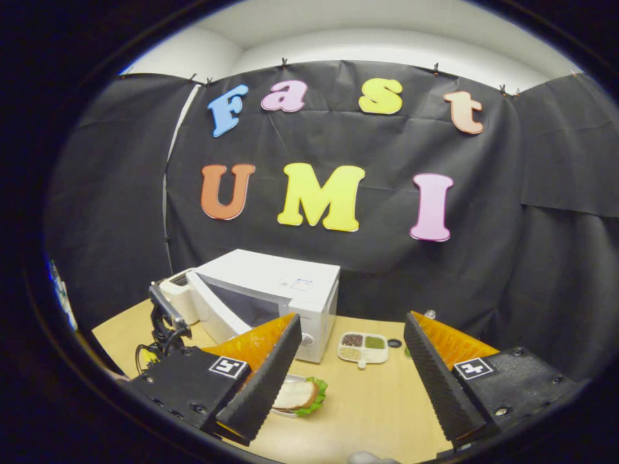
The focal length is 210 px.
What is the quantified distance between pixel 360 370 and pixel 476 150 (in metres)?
1.042

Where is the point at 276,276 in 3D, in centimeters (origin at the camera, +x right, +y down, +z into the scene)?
(-10.0, 14.5, 58.9)

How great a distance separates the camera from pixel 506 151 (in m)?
0.535

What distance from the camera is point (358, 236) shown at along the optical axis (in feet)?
2.663

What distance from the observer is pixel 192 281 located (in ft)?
1.632

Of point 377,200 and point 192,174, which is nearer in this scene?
point 377,200

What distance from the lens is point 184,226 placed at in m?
1.004

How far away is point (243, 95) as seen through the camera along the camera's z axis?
82.3 cm

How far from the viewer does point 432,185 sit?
69.2 centimetres

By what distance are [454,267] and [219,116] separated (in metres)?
1.404

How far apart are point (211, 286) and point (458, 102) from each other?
1300 millimetres

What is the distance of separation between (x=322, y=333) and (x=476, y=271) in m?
0.701

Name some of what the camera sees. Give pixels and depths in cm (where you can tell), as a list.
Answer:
- door [213, 309]
- microwave [294, 283]: 54.7 cm
- bread [295, 394]

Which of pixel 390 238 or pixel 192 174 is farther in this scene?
pixel 192 174

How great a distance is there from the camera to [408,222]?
74.2 cm

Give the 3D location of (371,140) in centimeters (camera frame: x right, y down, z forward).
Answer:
(24.4, -44.3, 76.1)

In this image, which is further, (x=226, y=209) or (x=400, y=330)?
(x=226, y=209)

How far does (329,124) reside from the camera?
2.617 feet
